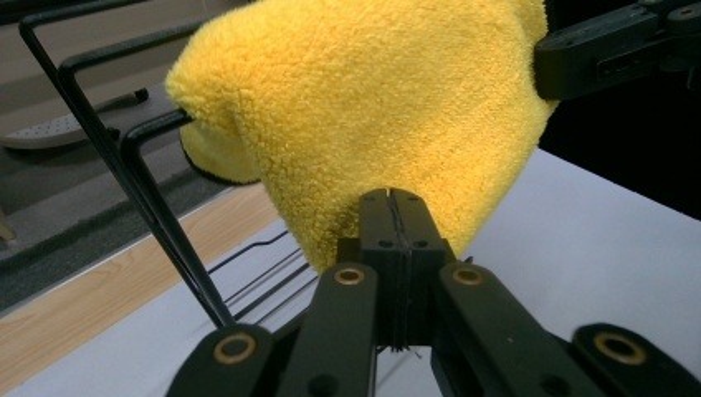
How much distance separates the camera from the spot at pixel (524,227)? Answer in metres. 0.407 meters.
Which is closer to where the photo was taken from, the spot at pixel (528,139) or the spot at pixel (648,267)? The spot at pixel (528,139).
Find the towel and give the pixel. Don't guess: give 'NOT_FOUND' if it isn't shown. (372,106)
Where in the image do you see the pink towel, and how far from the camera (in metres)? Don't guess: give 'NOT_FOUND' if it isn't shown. NOT_FOUND
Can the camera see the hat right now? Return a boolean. False
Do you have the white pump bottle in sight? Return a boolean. False
